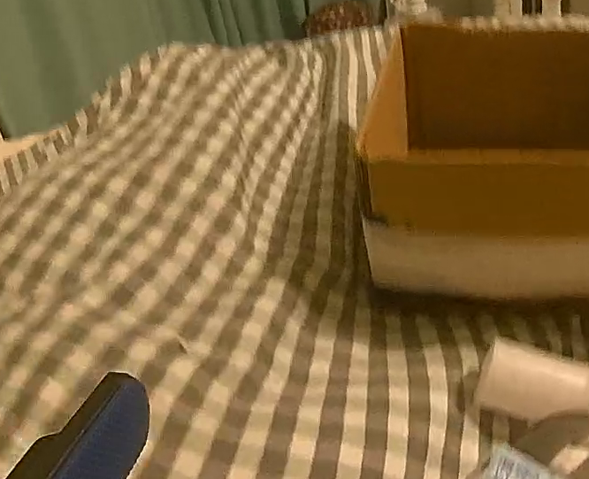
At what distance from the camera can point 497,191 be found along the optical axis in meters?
0.243

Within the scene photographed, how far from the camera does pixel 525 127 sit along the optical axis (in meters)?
0.383

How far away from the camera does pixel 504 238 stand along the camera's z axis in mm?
258

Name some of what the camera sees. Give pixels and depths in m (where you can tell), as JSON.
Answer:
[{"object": "open cardboard box", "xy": [559, 186], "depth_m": 0.231}, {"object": "white bottle", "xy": [528, 372]}, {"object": "checked bedcover", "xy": [232, 257]}]

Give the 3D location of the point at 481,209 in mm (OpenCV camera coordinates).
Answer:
(90, -14, 252)

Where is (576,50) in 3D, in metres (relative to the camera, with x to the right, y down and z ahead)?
(0.202, -0.139, 0.343)

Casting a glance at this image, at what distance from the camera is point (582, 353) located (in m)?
0.256

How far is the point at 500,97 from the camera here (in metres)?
0.378

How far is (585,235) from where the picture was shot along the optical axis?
0.795ft

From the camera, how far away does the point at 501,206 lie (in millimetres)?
248

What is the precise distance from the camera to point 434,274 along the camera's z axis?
0.284 m
